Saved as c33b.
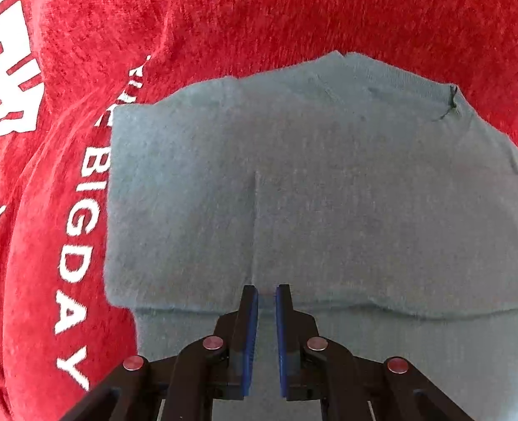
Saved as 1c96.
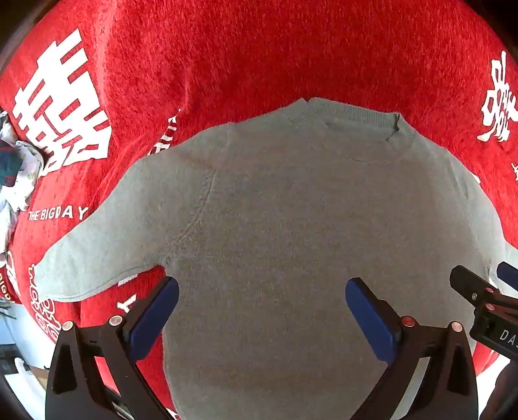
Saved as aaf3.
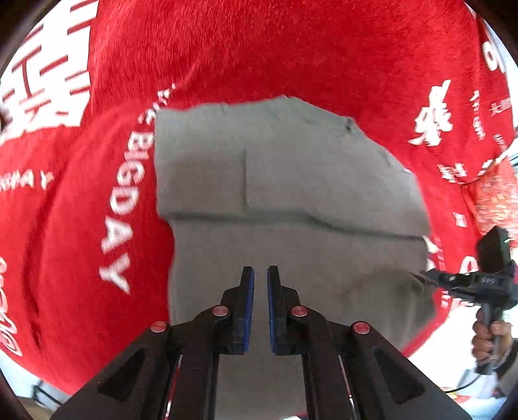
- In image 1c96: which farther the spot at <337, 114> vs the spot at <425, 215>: The spot at <337, 114>
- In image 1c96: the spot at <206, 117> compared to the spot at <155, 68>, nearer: The spot at <155, 68>
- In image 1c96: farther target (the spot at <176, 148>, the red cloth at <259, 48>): The spot at <176, 148>
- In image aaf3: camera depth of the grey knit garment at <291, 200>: 22 centimetres
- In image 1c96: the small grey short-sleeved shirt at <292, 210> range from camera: 18 centimetres
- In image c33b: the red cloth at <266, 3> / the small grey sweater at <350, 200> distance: 16 centimetres
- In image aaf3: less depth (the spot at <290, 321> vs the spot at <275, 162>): The spot at <290, 321>
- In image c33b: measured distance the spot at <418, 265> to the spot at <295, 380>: 12 centimetres
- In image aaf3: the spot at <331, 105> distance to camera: 28 centimetres
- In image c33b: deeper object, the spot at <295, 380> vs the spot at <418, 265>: The spot at <418, 265>
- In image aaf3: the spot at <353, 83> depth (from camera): 24 centimetres
